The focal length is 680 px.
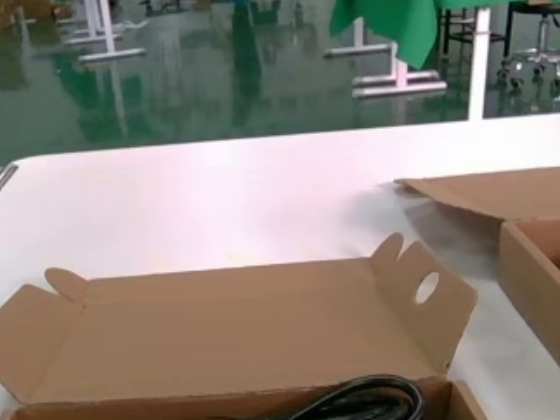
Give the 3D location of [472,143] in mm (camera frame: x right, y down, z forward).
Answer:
(214, -73, 786)

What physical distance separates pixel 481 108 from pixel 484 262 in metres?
2.77

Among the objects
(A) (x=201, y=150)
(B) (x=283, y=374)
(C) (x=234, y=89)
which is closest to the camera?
(B) (x=283, y=374)

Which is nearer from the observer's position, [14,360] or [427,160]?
[14,360]

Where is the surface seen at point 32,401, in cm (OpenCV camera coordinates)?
(-14.2, 10.9, 37.2)

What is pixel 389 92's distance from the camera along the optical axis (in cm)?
396.9

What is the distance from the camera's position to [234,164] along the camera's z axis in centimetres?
77.7

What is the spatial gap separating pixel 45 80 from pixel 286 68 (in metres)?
1.68

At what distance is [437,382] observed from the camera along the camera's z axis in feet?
1.18

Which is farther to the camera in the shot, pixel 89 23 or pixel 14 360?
pixel 89 23

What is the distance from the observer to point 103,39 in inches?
226.39

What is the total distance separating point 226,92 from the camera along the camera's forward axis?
4.17m

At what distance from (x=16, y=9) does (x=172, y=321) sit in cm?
688.8

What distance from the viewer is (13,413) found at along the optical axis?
34.1cm

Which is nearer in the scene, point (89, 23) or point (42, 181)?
point (42, 181)

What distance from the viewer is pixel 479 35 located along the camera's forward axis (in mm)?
3074

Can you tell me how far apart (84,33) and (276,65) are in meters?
2.28

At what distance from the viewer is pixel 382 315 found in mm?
460

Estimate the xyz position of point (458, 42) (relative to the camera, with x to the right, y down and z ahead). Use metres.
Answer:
(1.191, -1.113, 4.761)

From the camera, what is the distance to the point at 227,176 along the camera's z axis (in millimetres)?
746

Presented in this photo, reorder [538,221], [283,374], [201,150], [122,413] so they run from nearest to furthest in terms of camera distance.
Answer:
[122,413] < [283,374] < [538,221] < [201,150]

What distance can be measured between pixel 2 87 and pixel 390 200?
4.57m

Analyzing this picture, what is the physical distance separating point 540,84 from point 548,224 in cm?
368.0
